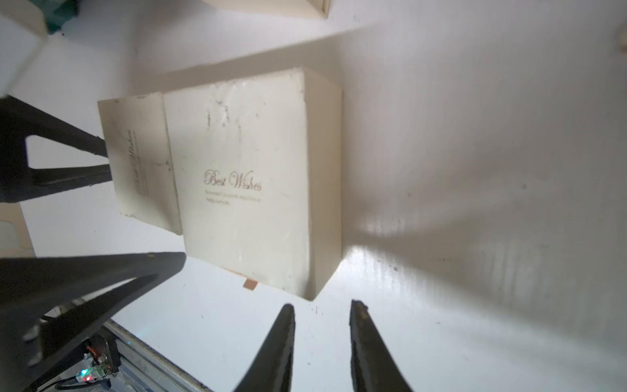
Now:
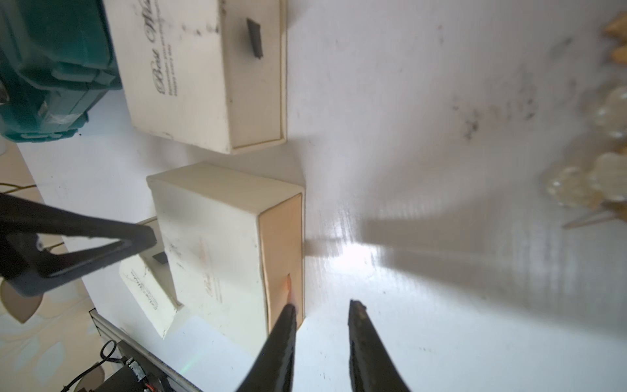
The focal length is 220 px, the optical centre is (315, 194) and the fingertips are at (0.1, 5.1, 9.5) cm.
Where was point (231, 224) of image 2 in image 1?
[268, 91]
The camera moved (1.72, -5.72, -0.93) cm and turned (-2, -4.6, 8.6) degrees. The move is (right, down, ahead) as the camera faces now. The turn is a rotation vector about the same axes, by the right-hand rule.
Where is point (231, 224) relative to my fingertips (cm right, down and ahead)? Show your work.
Same point in image 1: (268, 91)
Lens distortion: small
Corrected for the turn = (268, 91) rotated by (2, 4.6, -8.6) degrees = (270, 90)
Parallax in y = 90 − 224 = -134 px
Pixels from centre = 90 − 194 = -104 px
Depth = (focal length × move down − pixels from centre × move ahead) / parallax = (220 × (-5.72) − (-104) × (-0.93)) / (-134) = (-1258.4 − 96.72) / (-134) = -1355.12 / (-134) = 10.1 cm
Right of the camera = (x − centre x) × depth / focal length = (231 − 315) × 10.1 / 220 = -3.9 cm
Down from the camera = (y − centre y) × depth / focal length = (224 − 194) × 10.1 / 220 = 1.4 cm
From the fingertips = (right, down, depth) − fingertips = (-3.9, 1.4, 10.1) − (0.1, 5.1, 9.5) = (-4.0, -3.7, 0.6) cm
Between the fingers? no
